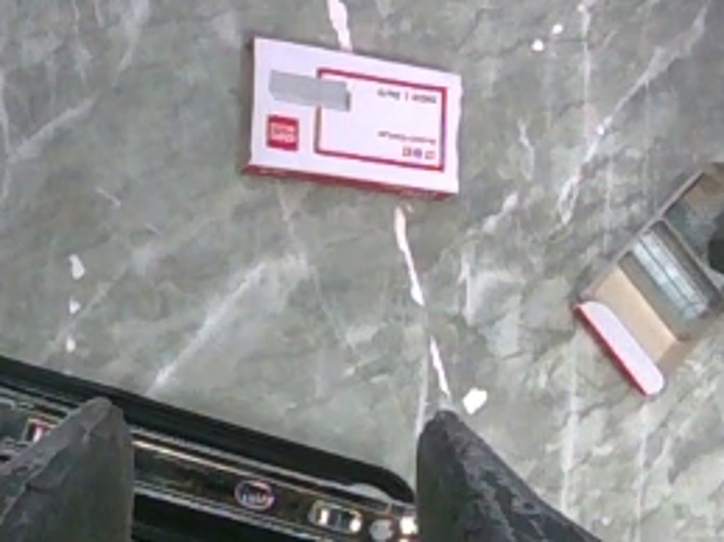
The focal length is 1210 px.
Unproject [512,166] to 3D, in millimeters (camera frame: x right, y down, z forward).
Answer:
(49, -34, 396)

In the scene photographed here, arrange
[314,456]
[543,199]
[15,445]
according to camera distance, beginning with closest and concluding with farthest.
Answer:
[15,445] < [314,456] < [543,199]

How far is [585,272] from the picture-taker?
40.1 centimetres

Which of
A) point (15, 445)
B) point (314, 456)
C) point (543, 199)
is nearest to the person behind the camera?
point (15, 445)

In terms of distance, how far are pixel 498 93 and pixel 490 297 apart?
2.67 inches

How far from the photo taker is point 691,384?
41.2 centimetres

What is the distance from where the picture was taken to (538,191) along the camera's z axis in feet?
1.307

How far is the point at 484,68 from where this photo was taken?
39.8 cm

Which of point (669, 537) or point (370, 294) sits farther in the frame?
point (669, 537)

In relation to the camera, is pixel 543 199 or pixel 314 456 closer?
pixel 314 456

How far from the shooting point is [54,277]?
329 millimetres

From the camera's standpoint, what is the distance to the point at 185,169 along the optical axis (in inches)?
13.75

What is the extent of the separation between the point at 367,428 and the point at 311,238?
0.194 ft

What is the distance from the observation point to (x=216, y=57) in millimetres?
359

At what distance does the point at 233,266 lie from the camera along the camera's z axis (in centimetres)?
35.1

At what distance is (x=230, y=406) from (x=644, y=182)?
0.168 meters

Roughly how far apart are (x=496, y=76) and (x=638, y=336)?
0.322ft

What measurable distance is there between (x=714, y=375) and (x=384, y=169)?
0.142m

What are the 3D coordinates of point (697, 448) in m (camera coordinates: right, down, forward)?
(0.112, 0.060, 0.408)

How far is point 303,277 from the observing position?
1.178 feet

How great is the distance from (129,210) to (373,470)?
0.103 meters

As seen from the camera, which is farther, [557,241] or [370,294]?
[557,241]

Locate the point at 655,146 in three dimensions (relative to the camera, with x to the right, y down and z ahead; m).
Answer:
(0.101, -0.043, 0.421)
